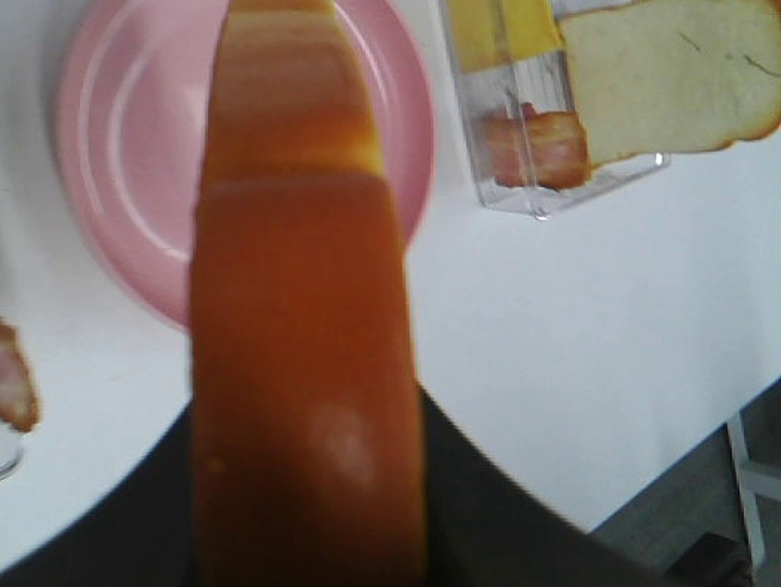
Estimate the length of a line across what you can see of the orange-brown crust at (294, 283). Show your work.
Physical size: about 1.9 cm
Edge pixels: (191, 286), (405, 281)
Size in pixels = sqrt((405 - 191)^2 + (286 - 281)^2) = 214 px
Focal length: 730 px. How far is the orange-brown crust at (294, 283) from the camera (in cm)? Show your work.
Distance = focal length * physical size / size in pixels = 730 * 1.9 / 214 = 6.5 cm
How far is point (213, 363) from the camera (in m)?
0.063
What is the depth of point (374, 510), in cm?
6.4
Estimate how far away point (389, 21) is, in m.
0.401
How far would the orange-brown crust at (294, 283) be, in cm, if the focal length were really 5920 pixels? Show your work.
Distance = focal length * physical size / size in pixels = 5920 * 1.9 / 214 = 52.6 cm
